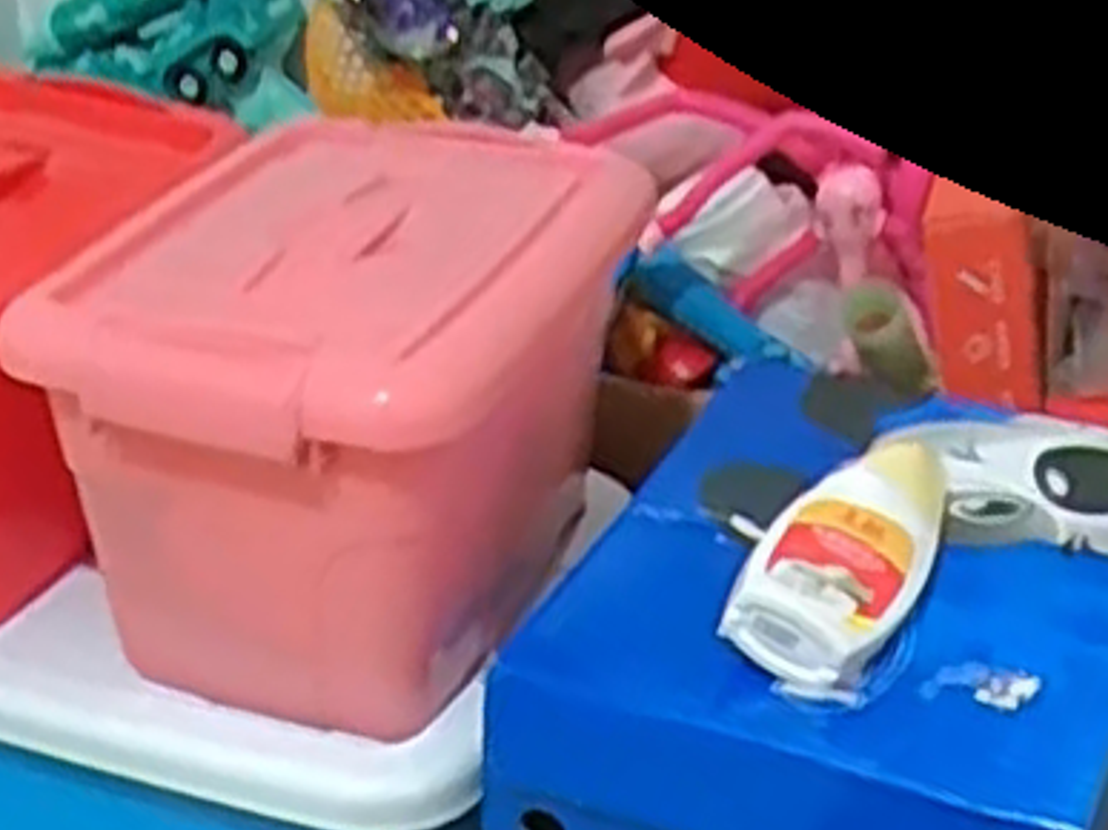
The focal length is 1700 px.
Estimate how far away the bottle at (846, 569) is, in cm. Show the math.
Edges: (844, 463), (844, 701)
Real size: about 8.9 cm
Size in the image = 701 - 463 = 238 px
Depth = focal length * real size / size in the image = 1700 * 8.9 / 238 = 63.6 cm
